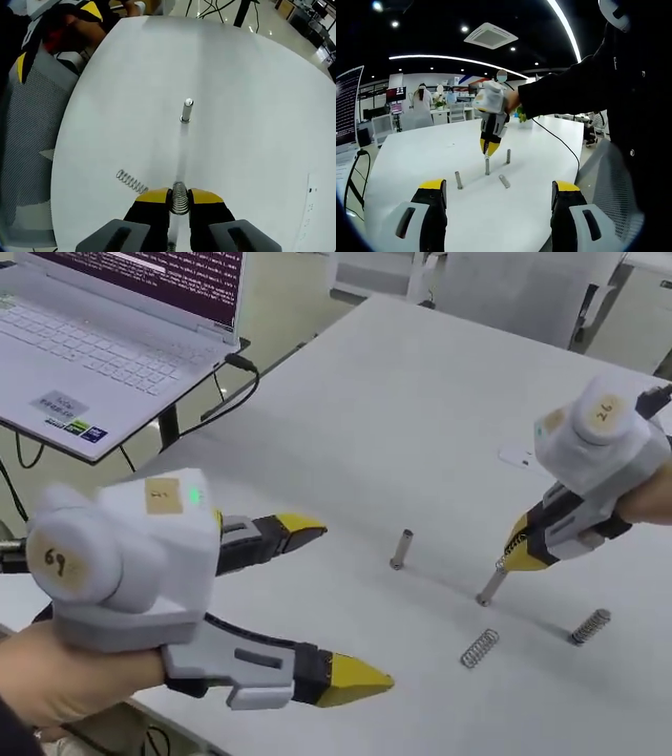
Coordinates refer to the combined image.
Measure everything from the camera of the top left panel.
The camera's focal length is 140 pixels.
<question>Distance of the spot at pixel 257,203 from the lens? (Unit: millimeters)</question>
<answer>171 millimeters.</answer>
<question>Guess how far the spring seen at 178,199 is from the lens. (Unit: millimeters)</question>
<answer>98 millimeters.</answer>
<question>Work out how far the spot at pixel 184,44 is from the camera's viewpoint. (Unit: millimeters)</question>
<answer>286 millimeters.</answer>
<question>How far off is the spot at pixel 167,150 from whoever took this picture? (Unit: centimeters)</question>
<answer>20.8 centimeters.</answer>
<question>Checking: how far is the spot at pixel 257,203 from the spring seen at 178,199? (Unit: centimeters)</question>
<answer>17.8 centimeters.</answer>
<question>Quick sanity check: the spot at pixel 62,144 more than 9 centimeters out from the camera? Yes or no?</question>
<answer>Yes.</answer>
